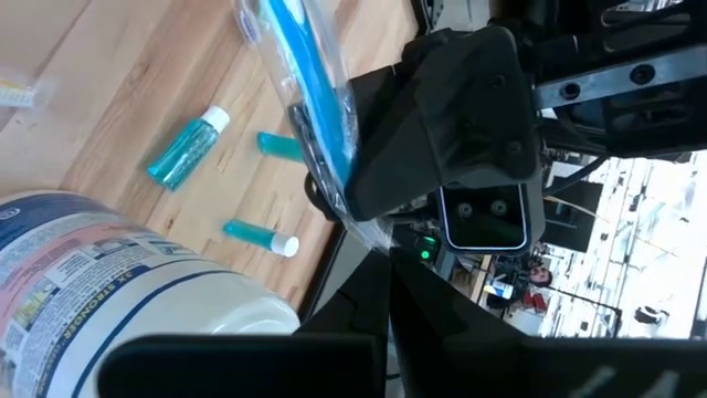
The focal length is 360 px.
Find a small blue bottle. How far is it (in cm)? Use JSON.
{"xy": [175, 165], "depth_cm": 32.3}
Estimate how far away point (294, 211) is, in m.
0.524
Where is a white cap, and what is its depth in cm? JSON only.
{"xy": [283, 243], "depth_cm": 37.9}
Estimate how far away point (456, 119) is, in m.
0.129
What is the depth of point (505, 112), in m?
0.130
